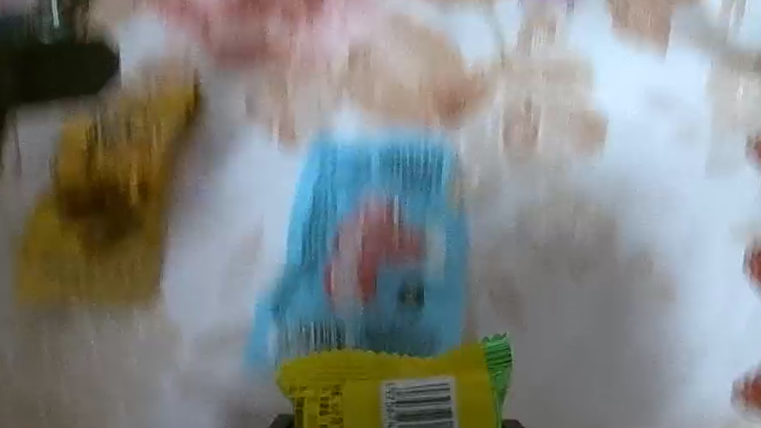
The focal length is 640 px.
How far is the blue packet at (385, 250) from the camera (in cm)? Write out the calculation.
True span: about 6.0 cm
Edges: (287, 254), (466, 248)
Apparent span = sqrt((466 - 287)^2 + (254 - 248)^2) = 179 px
Depth = focal length * true span / apparent span = 640 * 6.0 / 179 = 21.5 cm
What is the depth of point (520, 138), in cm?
23.5
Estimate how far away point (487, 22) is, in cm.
24.9
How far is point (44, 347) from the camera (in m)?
0.201
